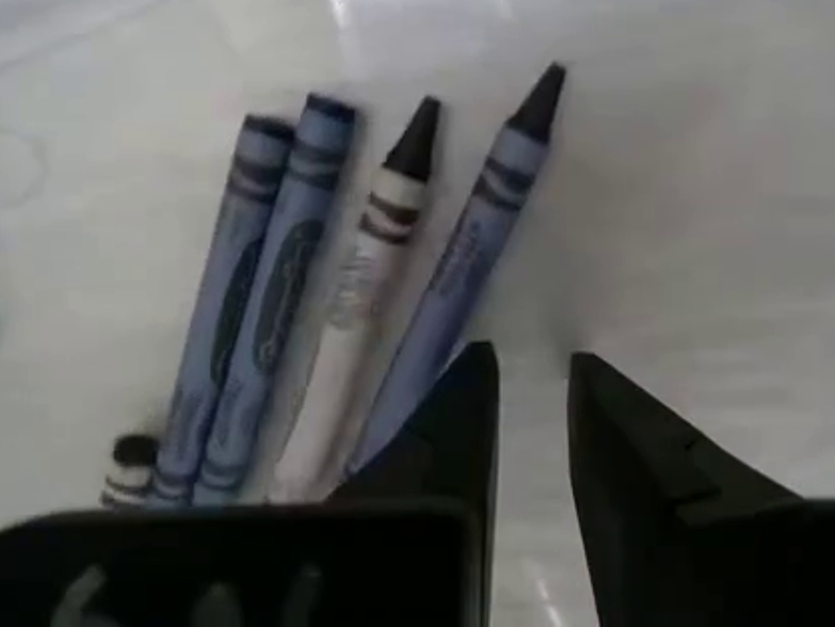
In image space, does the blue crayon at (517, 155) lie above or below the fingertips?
above

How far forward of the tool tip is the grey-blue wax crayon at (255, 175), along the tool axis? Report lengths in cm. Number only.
0.7

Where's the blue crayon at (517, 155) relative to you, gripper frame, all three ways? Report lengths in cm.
left: 0.4, then up: 3.7, then forward: 0.3

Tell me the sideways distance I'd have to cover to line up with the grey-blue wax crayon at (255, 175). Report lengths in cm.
left: 4.6

